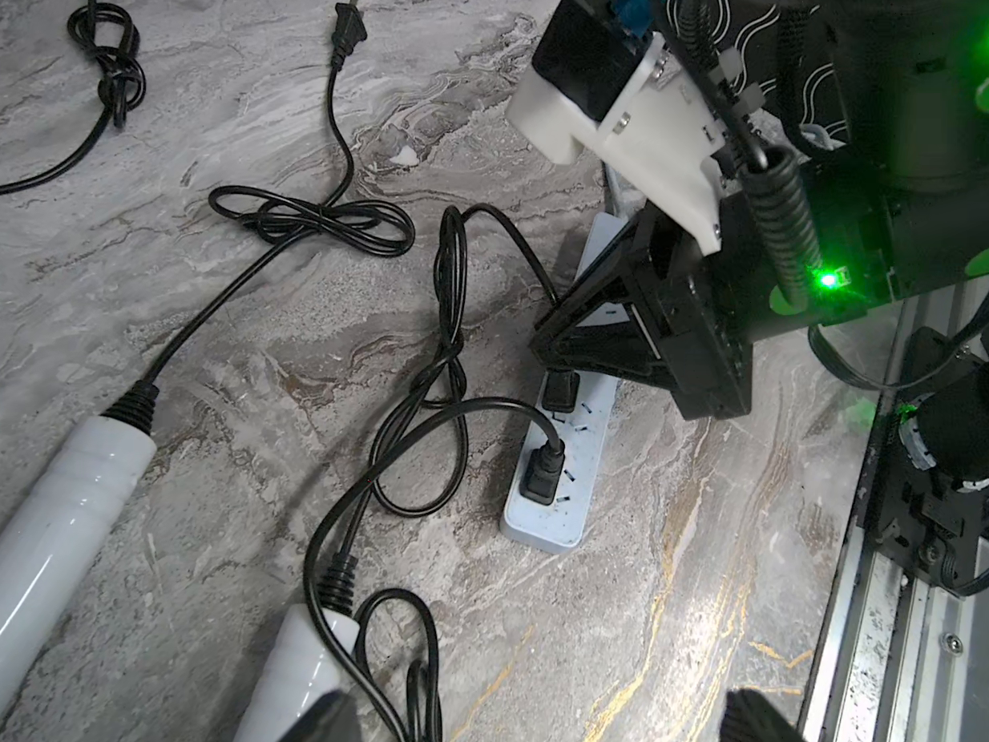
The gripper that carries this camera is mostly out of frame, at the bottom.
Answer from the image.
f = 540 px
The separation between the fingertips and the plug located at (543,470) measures 7.9 in.
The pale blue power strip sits 7.6 in from the gripper's fingertips.
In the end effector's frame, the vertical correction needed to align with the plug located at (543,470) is 2.7 in down.
